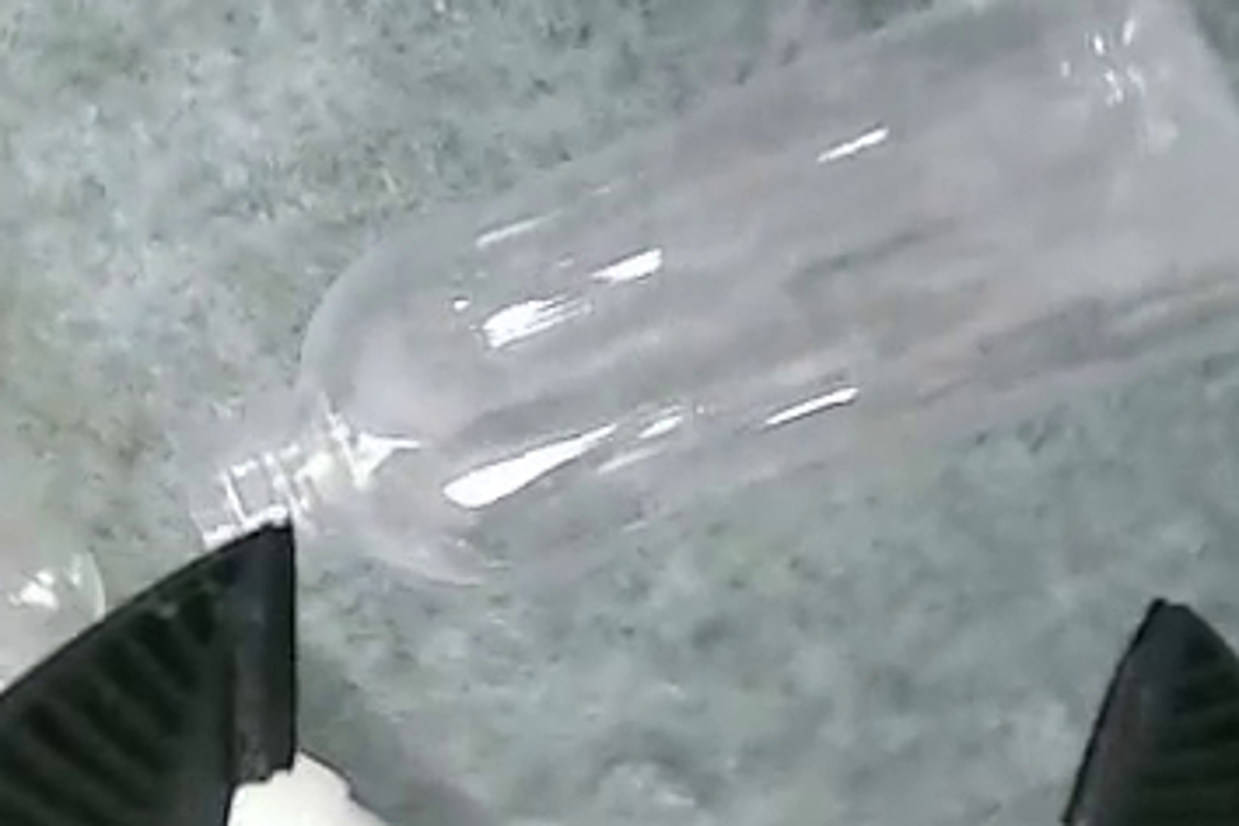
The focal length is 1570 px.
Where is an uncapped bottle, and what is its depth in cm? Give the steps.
Pixel: (799, 313)
Edges: (654, 130), (780, 475)
Apparent size = sqrt((780 - 654)**2 + (475 - 130)**2) = 367 px
Actual size ~ 4.6 cm
Depth = focal length * actual size / apparent size = 1570 * 4.6 / 367 = 19.7 cm
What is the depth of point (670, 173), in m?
0.186
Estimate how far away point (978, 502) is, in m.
0.193
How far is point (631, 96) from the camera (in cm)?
18.3
